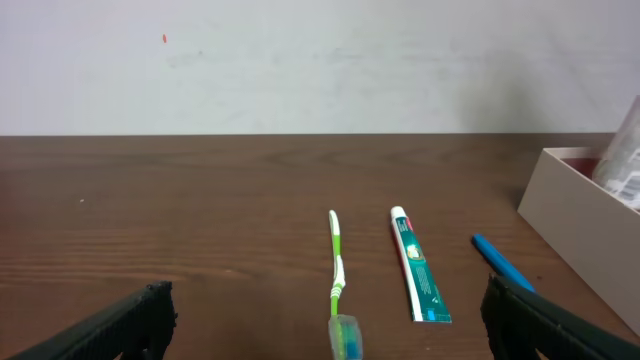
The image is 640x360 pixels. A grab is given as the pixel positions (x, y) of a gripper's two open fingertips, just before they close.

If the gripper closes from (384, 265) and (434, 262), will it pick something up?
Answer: Yes

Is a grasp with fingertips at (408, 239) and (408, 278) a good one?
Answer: No

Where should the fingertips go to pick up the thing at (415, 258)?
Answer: [[388, 261], [428, 259]]

